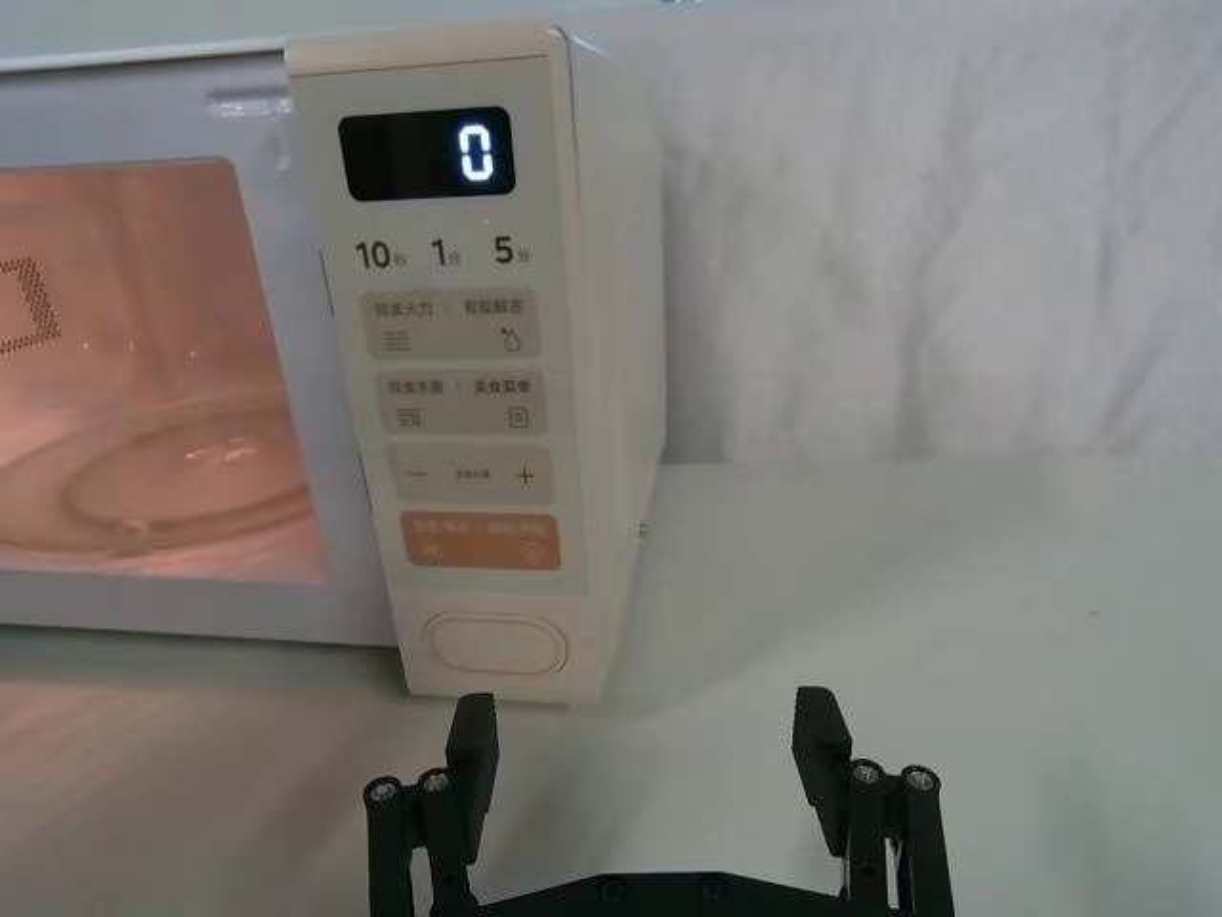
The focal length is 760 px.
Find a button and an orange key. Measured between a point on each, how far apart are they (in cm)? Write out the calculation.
Button: at (493, 648), depth ≈ 28.9 cm
Orange key: at (482, 545), depth ≈ 27.0 cm
Difference in the image plane ≈ 4.2 cm
Depth difference = 28.9 - 27.0 = 1.9 cm
Straight-line distance = √(difference in the image plane² + depth difference²) = √(4.2² + 1.9²) = 4.6 cm
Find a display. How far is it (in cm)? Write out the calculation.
Location: (430, 155)
Opposite edges: (342, 160), (511, 149)
Span in the image = √((511 - 342)² + (160 - 149)²) = 169 px
Real span ≈ 5.2 cm
Distance = focal length · real span / span in the image = 760 · 5.2 / 169 = 23.4 cm
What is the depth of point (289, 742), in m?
0.301
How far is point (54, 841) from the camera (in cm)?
26.4
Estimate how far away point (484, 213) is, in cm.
22.3
